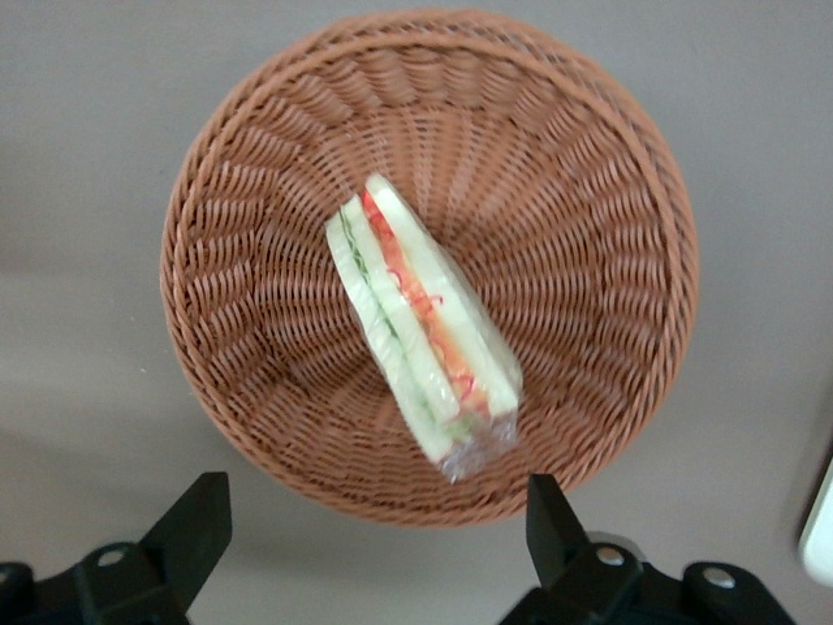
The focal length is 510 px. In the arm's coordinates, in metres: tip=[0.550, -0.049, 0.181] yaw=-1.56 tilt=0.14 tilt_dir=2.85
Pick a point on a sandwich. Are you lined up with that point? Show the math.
Sandwich: at (419, 327)
Going straight down, the gripper lands at: (398, 392)
Gap right in the image ≈ 0.009 m
Gap up in the image ≈ 0.026 m
Image right, in the arm's axes = (cos(yaw), sin(yaw)) = (cos(-1.56), sin(-1.56)) = (0.011, -1.000)
Image up, in the arm's axes = (-sin(yaw), cos(yaw)) = (1.000, 0.011)
Move = gap right × image right + gap up × image up = 0.009 × (0.011, -1.000) + 0.026 × (1.000, 0.011) = (0.026, -0.009) m
Goal = tip + move = (0.550, -0.049) + (0.026, -0.009) = (0.576, -0.058) m
Length of the move = √(0.026² + (-0.009)²) = 0.028 m
Lined up (within 0.02 m)? 0.028 ≥ 0.02, so no
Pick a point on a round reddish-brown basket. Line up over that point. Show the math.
Round reddish-brown basket: at (587, 300)
Going straight down, the gripper lands at: (398, 392)
Gap right in the image ≈ 0.110 m
Gap up in the image ≈ 0.018 m
Image right, in the arm's axes = (cos(yaw), sin(yaw)) = (cos(-1.56), sin(-1.56)) = (0.011, -1.000)
Image up, in the arm's axes = (-sin(yaw), cos(yaw)) = (1.000, 0.011)
Move = gap right × image right + gap up × image up = 0.110 × (0.011, -1.000) + 0.018 × (1.000, 0.011) = (0.019, -0.110) m
Goal = tip + move = (0.550, -0.049) + (0.019, -0.110) = (0.569, -0.159) m
Length of the move = √(0.019² + (-0.110)²) = 0.112 m
Lined up to begin with (within 0.02 m)? 0.112 ≥ 0.02, so no
